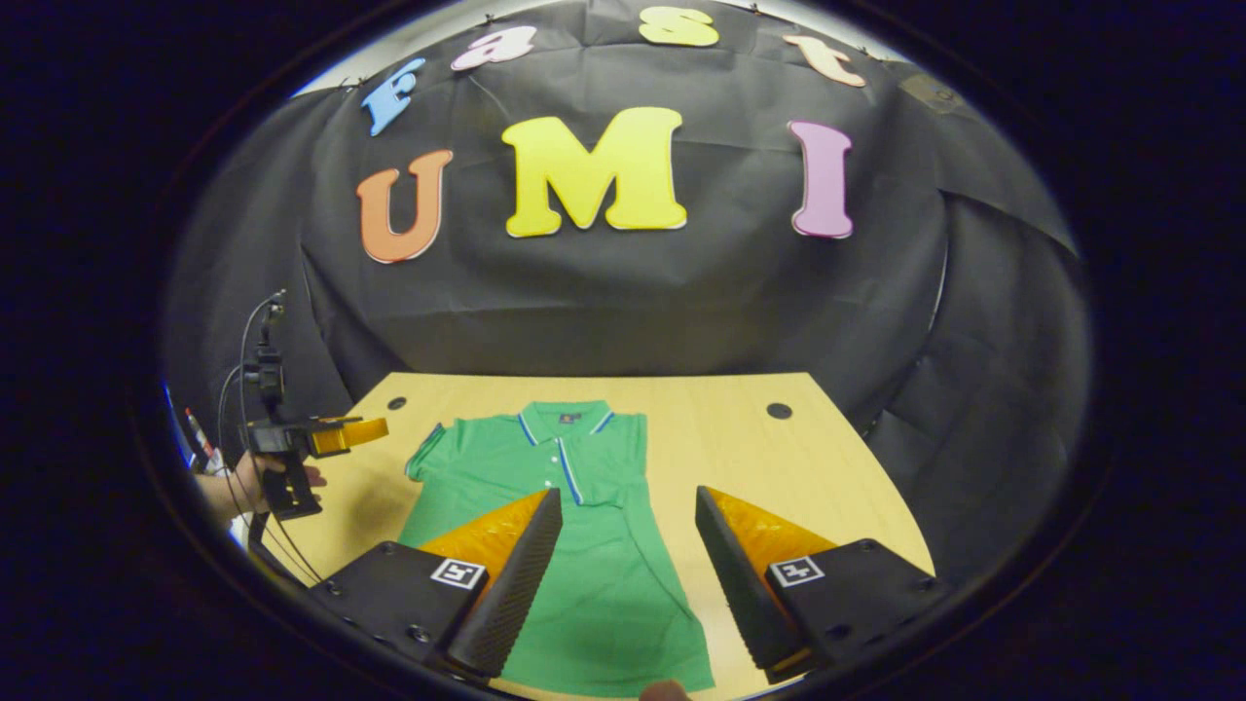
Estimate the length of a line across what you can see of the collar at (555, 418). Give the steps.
Physical size ≈ 17.2 cm
Edges: (521, 425), (610, 409)
Apparent size = sqrt((610 - 521)^2 + (425 - 409)^2) = 90 px
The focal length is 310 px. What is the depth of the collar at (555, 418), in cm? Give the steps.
Depth = focal length * physical size / apparent size = 310 * 17.2 / 90 = 59.2 cm
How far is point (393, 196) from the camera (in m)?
0.475
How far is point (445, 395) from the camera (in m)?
0.636
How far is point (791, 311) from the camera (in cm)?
60.2
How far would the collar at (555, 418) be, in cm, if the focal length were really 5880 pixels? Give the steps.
Depth = focal length * physical size / apparent size = 5880 * 17.2 / 90 = 1123.7 cm
